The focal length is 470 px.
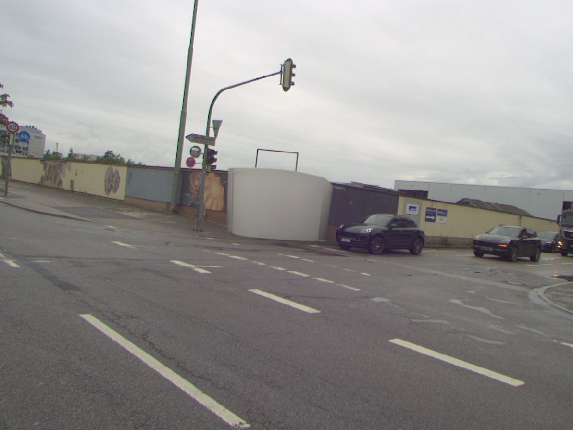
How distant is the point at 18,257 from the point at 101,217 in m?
11.8

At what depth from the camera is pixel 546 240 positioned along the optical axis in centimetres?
3557

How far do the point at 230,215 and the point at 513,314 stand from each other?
48.0 ft

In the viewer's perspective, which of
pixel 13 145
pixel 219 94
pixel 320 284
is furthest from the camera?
pixel 13 145

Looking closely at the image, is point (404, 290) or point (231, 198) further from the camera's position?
point (231, 198)

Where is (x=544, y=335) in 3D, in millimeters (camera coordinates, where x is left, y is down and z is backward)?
(-4206, 1877, -7465)

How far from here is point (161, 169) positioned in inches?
1033

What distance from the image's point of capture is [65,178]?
36.9 meters

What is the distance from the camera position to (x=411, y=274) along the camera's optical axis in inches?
532

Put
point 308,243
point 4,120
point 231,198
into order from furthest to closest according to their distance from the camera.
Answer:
1. point 4,120
2. point 231,198
3. point 308,243

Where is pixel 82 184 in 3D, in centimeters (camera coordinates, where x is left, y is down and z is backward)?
(1423, -206, -3435)

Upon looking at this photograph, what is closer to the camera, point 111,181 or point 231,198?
point 231,198

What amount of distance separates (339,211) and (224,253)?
972cm

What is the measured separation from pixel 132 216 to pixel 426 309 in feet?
55.3

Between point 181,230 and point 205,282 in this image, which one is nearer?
point 205,282

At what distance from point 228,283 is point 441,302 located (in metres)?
4.20

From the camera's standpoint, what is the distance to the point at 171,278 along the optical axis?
8.36m

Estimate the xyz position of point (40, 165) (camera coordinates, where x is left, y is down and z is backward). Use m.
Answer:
(20.59, -4.01, -41.38)

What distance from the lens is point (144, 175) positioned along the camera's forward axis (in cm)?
2759

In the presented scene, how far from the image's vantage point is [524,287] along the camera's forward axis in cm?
1329

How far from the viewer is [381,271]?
13.3 m

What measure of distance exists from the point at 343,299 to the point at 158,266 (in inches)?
145

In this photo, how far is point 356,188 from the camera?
22.4 meters
